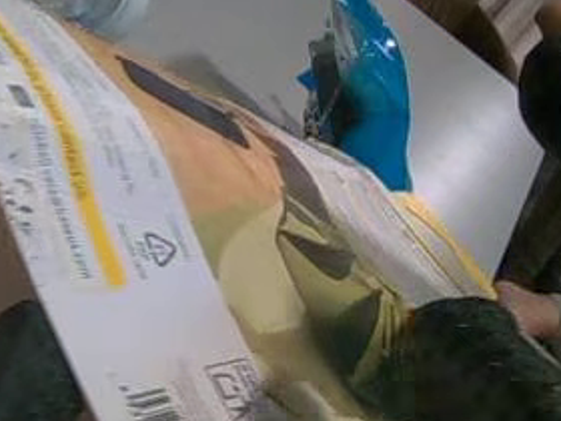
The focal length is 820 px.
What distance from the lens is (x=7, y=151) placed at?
0.11m

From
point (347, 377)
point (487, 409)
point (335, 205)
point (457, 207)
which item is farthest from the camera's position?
point (457, 207)

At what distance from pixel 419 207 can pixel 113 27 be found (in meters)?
0.14

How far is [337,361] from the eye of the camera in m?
0.13

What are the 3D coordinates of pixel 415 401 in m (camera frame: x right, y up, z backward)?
(0.016, -0.023, -0.100)

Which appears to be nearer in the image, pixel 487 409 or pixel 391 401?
pixel 487 409

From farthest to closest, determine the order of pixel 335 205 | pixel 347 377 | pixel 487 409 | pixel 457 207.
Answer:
pixel 457 207 → pixel 335 205 → pixel 347 377 → pixel 487 409

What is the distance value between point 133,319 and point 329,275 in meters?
0.05

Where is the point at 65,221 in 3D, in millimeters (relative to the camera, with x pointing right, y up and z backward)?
(-29, -1, -107)

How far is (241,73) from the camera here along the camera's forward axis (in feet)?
1.28

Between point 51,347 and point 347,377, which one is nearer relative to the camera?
point 51,347

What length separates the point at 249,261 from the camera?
0.428 feet

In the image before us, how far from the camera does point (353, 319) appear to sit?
0.14 m

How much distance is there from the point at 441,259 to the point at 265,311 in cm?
9.4

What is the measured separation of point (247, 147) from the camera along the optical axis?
16.3 cm

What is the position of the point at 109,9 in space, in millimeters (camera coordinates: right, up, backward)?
(-64, 75, -306)

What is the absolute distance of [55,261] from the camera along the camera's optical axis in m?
0.10

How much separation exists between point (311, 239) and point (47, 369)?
7.2cm

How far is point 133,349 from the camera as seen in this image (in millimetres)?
99

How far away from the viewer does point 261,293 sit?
12.7cm

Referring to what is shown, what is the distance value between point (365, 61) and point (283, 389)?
21.5 cm

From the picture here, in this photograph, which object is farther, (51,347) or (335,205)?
(335,205)

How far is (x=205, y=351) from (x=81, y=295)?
1.9 centimetres
